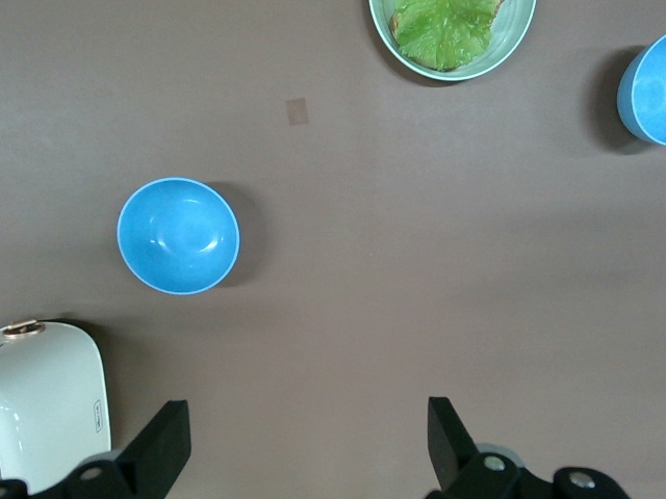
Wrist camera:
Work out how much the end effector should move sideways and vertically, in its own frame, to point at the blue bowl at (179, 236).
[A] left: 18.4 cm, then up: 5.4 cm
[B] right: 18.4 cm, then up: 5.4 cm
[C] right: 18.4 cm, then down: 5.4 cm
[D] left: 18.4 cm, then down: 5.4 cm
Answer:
[A]
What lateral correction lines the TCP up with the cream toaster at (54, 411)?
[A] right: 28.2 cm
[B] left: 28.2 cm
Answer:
[B]
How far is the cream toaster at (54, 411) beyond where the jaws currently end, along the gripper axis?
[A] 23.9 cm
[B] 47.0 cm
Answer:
[A]
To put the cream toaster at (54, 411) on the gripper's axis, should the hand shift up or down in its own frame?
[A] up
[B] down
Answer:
[B]
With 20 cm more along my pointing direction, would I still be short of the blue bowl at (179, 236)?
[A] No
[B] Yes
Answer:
[B]
